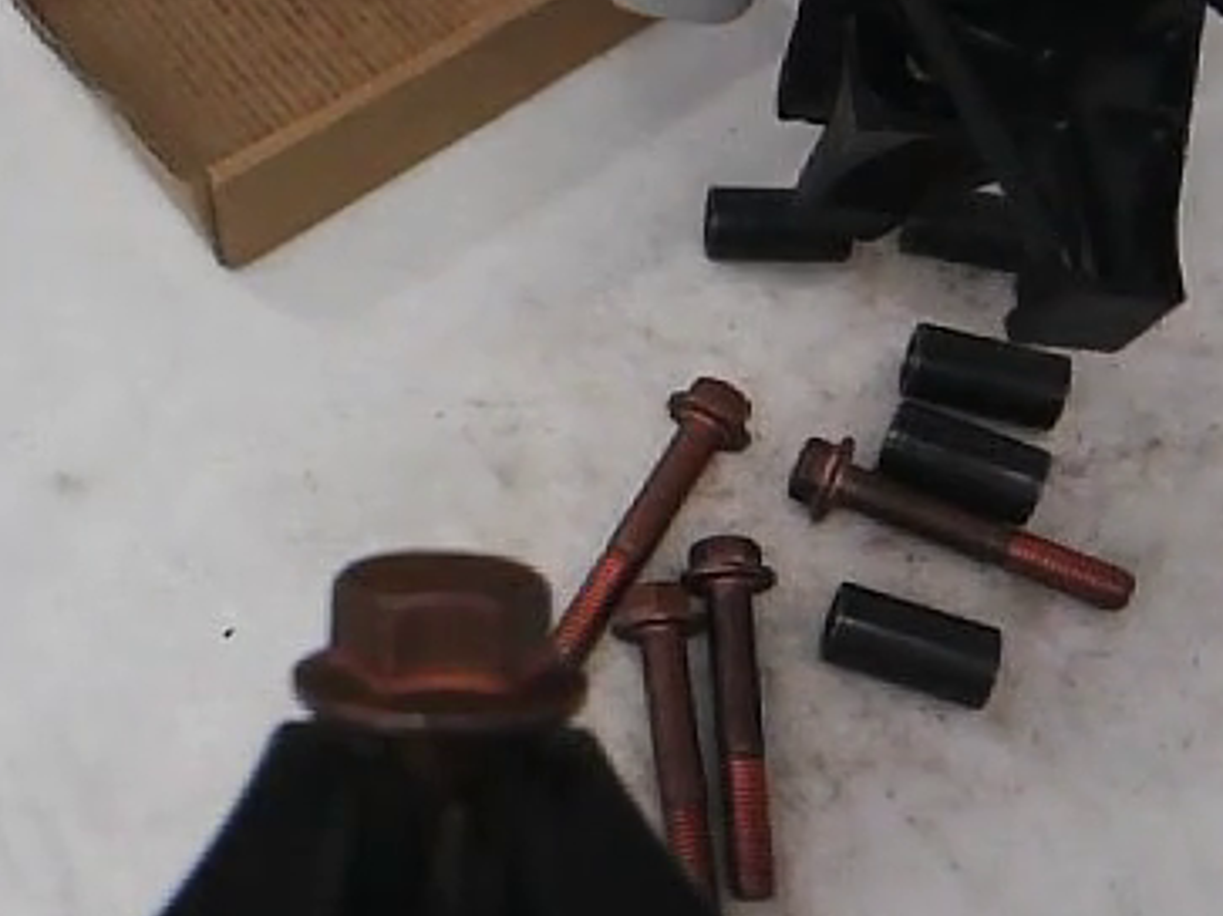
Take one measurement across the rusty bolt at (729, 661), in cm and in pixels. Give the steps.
Real size ≈ 7.2 cm
Endpoints: (729, 537), (729, 887)
Apparent size = 887 - 537 = 350 px
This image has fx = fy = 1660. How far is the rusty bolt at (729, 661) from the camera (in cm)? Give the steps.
Depth = focal length × real size / apparent size = 1660 × 7.2 / 350 = 34.1 cm
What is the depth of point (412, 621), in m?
0.113
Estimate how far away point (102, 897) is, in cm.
34.0
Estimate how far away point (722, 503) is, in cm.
37.8
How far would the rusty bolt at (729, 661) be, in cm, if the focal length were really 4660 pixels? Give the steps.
Depth = focal length × real size / apparent size = 4660 × 7.2 / 350 = 95.9 cm
